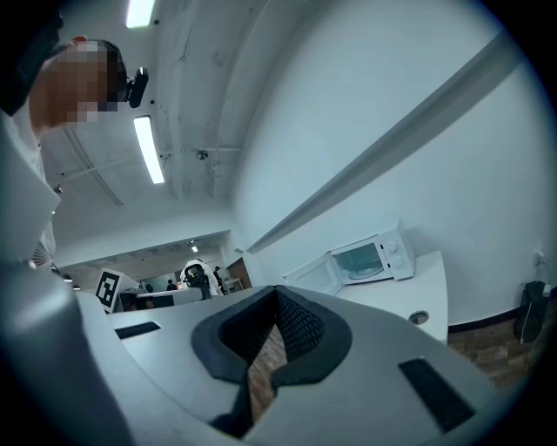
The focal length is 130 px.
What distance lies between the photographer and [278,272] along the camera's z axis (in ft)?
7.514

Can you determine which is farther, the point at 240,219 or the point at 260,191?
the point at 240,219

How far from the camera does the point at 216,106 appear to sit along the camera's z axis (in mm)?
1445

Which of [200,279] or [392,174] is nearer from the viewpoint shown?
[392,174]

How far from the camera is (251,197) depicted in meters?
2.209

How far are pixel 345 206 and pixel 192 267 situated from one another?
2.087m

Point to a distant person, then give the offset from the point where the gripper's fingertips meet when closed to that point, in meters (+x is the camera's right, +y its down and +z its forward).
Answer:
(193, 276), offset (-1.191, 0.711, 1.472)

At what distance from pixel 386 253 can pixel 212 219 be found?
3583 mm

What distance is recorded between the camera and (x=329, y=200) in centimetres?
113.8

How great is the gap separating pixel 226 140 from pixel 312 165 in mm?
1721

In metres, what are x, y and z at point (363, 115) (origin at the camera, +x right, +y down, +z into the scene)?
(0.510, -0.646, 0.585)

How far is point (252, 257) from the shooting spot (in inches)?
133.43

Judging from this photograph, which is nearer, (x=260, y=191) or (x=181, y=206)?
(x=260, y=191)

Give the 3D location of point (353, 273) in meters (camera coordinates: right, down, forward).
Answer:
(0.499, 0.342, 0.780)

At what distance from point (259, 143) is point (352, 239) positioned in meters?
1.643

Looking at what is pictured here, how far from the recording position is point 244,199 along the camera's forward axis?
8.256ft

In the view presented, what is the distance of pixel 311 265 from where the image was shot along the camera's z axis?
0.708 meters

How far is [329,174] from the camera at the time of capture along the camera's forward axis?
91.2cm
